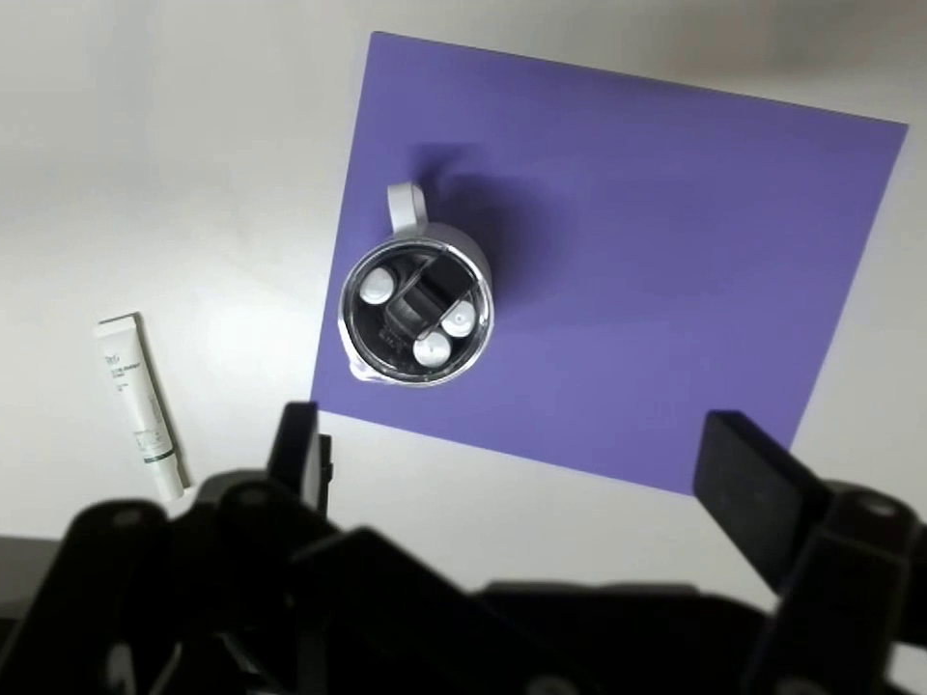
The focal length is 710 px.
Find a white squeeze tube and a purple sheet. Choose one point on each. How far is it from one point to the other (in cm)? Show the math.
White squeeze tube: pixel (134, 395), depth ≈ 52.1 cm
Purple sheet: pixel (675, 261), depth ≈ 45.9 cm
Offset in the image plane ≈ 38.3 cm
Depth offset = 52.1 - 45.9 = 6.2 cm
Distance = sqrt(offset in the image plane^2 + depth offset^2) = sqrt(38.3^2 + 6.2^2) = 38.8 cm
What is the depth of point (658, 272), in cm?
46.2
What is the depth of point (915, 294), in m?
0.444
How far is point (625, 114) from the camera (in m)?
0.440
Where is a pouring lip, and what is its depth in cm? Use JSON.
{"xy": [362, 369], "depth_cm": 40.7}
